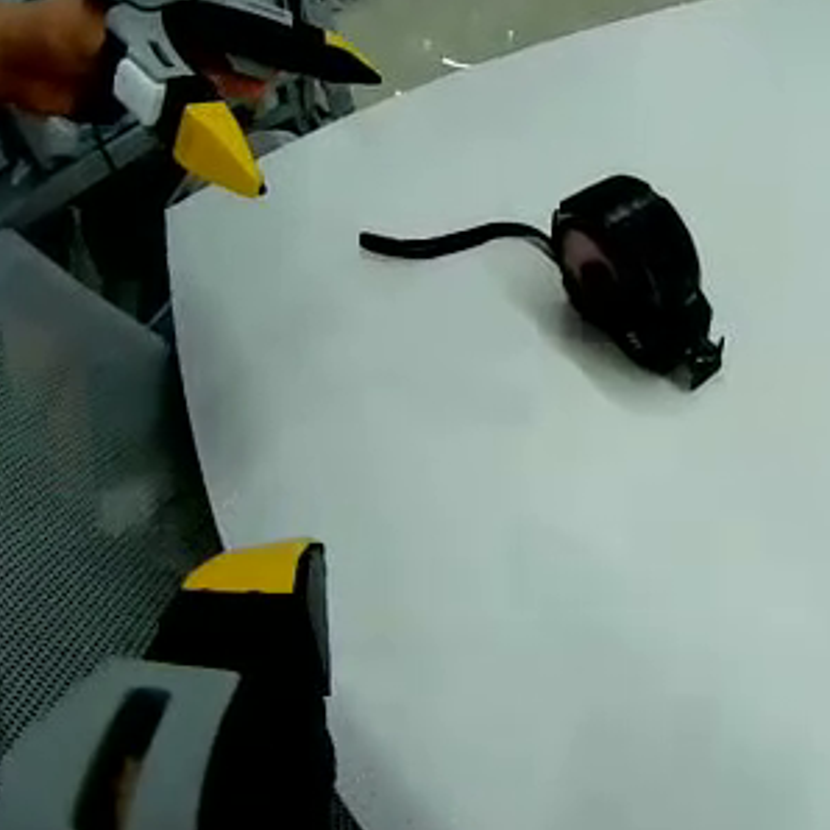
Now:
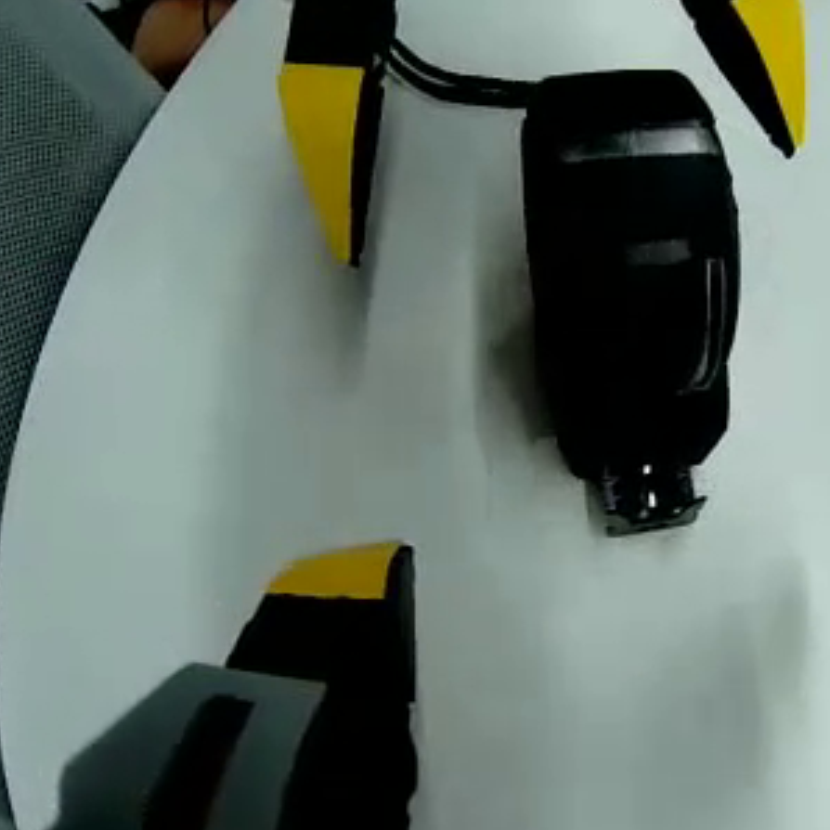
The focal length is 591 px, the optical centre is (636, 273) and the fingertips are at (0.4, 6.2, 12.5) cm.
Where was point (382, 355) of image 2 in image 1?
[494, 392]
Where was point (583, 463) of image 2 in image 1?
[661, 368]
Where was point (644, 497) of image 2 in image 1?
[697, 360]
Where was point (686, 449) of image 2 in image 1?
[703, 329]
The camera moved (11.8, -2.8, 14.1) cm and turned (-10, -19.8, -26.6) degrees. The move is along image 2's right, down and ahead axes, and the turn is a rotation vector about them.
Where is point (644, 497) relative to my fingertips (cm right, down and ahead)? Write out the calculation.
In image 1: (697, 360)
Lens distortion: small
Corrected for the turn = (697, 360) rotated by (10, 19.8, 26.6) degrees = (883, 331)
Disparity in x = 883 - 644 = 239 px
Pixels from centre = 883 - 636 = 247 px
Depth = (focal length * move right - pixels from centre * move ahead) / disparity = (591 * 11.8 - 247 * 14.1) / 239 = (6973.8 - 3482.7) / 239 = 3491.1 / 239 = 14.6 cm
Right of the camera: about 0.2 cm
Down from the camera: about 5.8 cm
From the fingertips = (right, down, depth) - fingertips = (0.2, 5.8, 14.6) - (0.4, 6.2, 12.5) = (-0.2, -0.4, 2.1) cm
Between the fingers? no
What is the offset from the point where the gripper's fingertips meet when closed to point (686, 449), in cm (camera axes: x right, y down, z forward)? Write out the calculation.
In image 1: (703, 329)
Lens distortion: small
Corrected for the turn = (703, 329) rotated by (10, 19.8, 26.6) degrees = (907, 305)
Disparity in x = 907 - 686 = 221 px
Pixels from centre = 907 - 636 = 271 px
Depth = (focal length * move right - pixels from centre * move ahead) / disparity = (591 * 11.8 - 271 * 14.1) / 221 = (6973.8 - 3821.1) / 221 = 3152.7 / 221 = 14.3 cm
Right of the camera: about 1.3 cm
Down from the camera: about 4.4 cm
From the fingertips = (right, down, depth) - fingertips = (1.3, 4.4, 14.3) - (0.4, 6.2, 12.5) = (0.9, -1.8, 1.8) cm
Between the fingers? no
